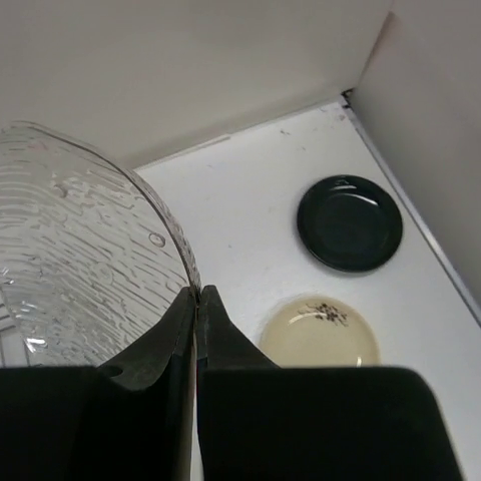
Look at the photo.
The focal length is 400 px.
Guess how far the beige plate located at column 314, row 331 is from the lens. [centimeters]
52.1 cm
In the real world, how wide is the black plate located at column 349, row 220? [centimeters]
14.7 cm
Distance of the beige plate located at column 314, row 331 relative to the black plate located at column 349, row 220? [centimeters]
16.9 cm
